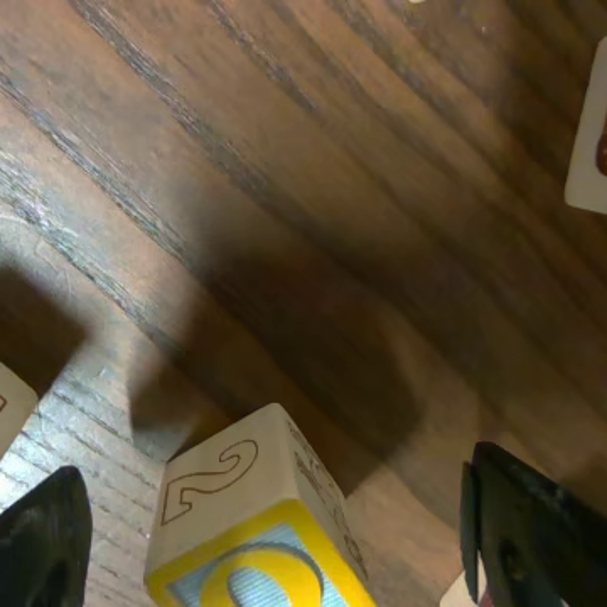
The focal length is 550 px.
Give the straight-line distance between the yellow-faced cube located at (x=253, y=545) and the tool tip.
Around 1.2 centimetres to the yellow-faced cube located at (x=253, y=545).
